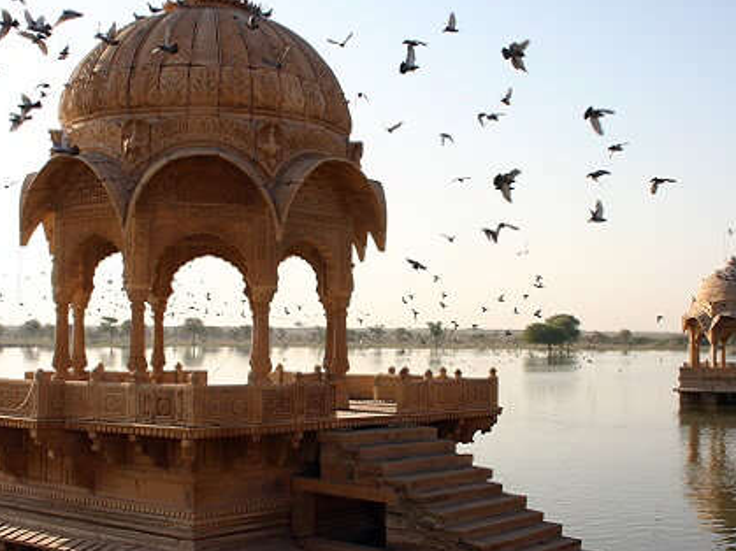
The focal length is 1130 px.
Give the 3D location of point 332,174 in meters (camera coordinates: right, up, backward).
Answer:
(-0.49, 1.42, -15.93)

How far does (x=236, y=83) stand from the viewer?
49.3 feet

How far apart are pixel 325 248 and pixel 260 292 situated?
4.87 feet

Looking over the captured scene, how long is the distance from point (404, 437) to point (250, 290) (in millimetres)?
2924

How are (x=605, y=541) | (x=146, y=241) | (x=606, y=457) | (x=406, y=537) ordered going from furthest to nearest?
(x=606, y=457)
(x=605, y=541)
(x=146, y=241)
(x=406, y=537)

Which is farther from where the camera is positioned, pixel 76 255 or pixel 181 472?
pixel 76 255

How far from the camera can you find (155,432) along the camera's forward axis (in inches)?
494

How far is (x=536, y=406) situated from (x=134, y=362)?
34.3m

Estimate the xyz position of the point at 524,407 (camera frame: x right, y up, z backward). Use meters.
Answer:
(6.50, -5.51, -46.63)

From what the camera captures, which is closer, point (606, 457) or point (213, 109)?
point (213, 109)

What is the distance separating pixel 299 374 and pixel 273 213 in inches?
127

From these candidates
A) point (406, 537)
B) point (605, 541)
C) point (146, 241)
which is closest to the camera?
point (406, 537)

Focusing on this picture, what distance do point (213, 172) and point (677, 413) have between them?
3274 cm

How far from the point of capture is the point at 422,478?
1308 centimetres

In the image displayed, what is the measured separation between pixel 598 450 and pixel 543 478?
20.9ft

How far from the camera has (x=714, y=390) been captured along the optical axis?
1757 inches

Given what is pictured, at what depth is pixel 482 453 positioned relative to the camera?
97.5 feet

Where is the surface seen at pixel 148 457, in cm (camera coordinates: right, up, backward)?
(-253, -209, -1302)

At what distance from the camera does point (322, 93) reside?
52.2 feet

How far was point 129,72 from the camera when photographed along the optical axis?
15246 mm

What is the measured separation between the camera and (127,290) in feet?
48.3

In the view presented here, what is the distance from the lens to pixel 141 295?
14764 mm
